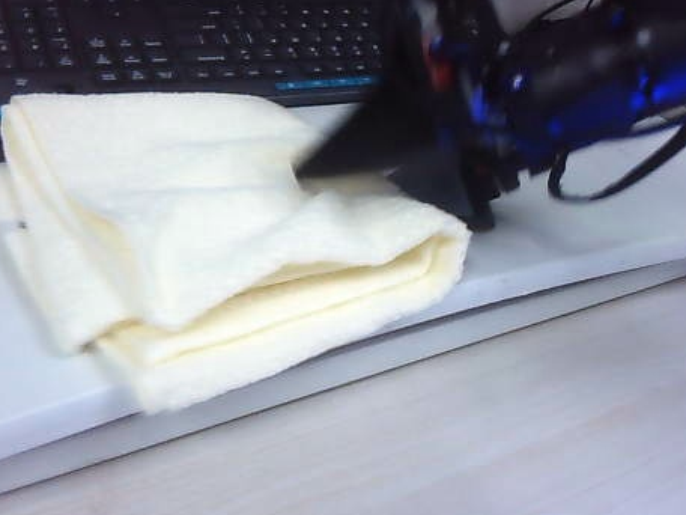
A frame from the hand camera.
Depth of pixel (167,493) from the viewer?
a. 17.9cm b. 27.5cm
b
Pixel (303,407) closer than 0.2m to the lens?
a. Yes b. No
b
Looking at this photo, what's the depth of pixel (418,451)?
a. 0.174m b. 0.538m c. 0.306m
c
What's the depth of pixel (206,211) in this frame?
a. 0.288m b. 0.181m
a
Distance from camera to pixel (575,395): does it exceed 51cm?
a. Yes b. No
b
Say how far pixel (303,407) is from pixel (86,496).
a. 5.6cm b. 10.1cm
b
